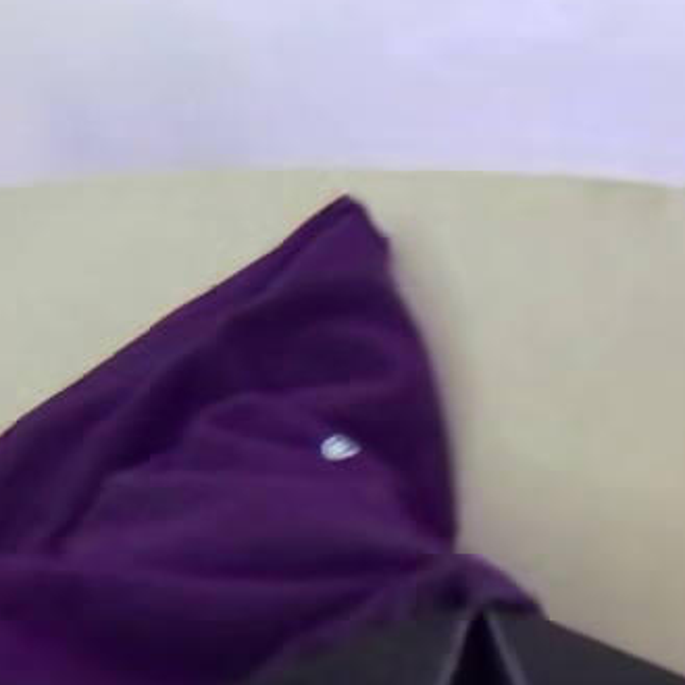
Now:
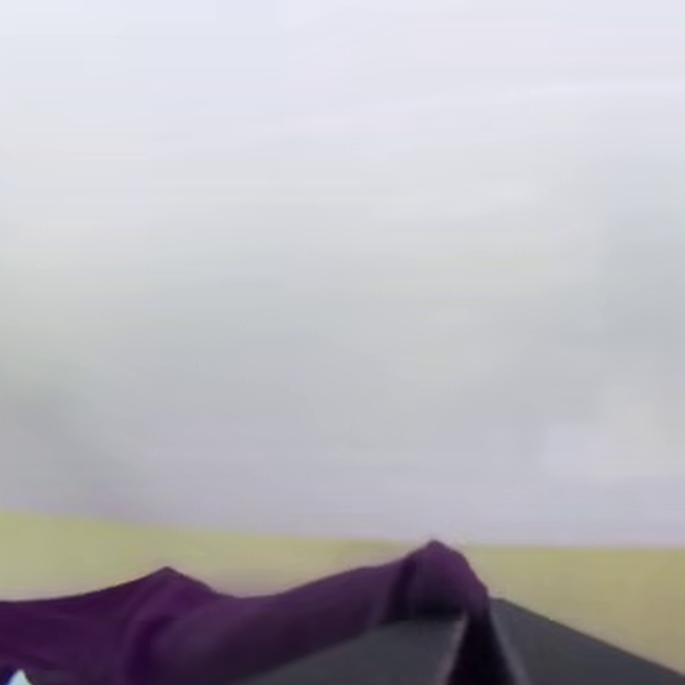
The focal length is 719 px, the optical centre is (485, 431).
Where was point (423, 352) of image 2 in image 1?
[684, 10]
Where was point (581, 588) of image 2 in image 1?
out of view
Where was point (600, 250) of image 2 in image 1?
out of view
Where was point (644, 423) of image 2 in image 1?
out of view
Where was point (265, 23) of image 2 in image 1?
out of view
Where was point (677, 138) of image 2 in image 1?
out of view
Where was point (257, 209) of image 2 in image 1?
out of view
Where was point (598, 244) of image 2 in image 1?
out of view
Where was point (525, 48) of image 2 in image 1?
out of view
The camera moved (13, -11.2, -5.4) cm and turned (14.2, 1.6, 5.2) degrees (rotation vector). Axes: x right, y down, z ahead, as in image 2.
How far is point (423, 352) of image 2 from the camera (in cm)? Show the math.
Match in image 1: (684, 10)
Lens distortion: too large to triangulate
Depth ≈ 47.4 cm
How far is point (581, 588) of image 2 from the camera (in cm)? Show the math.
Match in image 1: out of view, so can't triangulate
Depth ≈ 38.3 cm
